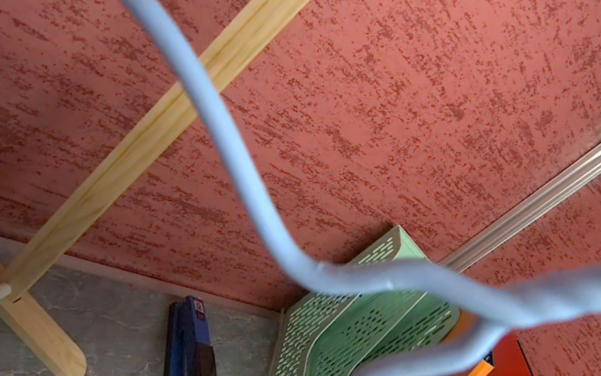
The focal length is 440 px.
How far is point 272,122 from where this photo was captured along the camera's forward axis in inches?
21.33

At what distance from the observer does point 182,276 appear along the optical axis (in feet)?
2.308

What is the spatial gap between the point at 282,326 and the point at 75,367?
36.5 centimetres

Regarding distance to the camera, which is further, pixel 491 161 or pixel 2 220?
pixel 491 161

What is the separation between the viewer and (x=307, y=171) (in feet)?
2.012

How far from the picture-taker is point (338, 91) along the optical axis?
1.739ft

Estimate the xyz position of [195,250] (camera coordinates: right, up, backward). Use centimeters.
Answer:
(-14.8, -8.7, -66.8)

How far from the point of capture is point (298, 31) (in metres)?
0.465

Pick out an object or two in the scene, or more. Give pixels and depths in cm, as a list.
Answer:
- blue stapler (188, 361): 56.3 cm

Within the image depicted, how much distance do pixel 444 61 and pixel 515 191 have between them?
38.4 centimetres

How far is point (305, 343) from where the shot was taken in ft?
2.234

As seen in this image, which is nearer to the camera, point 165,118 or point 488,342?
point 488,342

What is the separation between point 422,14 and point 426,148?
212mm

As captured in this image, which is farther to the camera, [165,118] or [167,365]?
[167,365]

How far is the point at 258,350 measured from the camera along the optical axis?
0.720 metres

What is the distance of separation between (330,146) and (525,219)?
492 millimetres

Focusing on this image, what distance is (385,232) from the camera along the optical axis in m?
0.773

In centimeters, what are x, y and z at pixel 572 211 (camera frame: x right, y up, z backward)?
(53.2, -4.2, -78.6)
